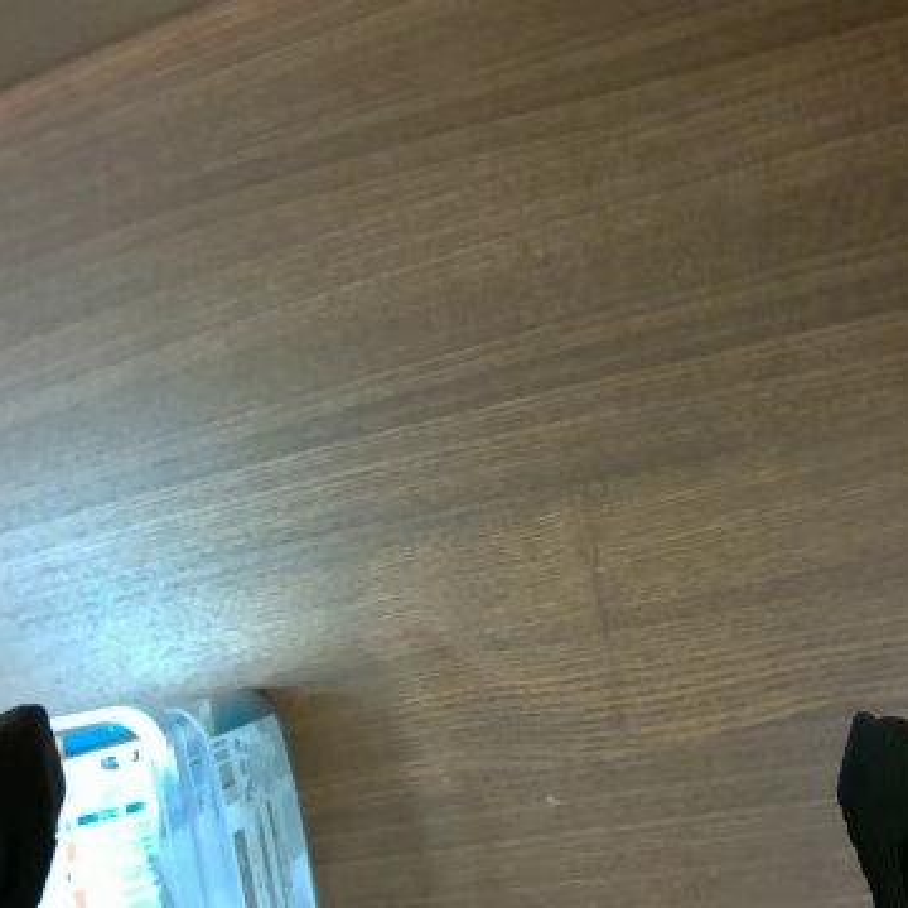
### After a 10 in push forward along its pointing axis, is the end effector still shy of the container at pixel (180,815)?
no

### Tell me which way, left or right, the TCP should go for the container.
left

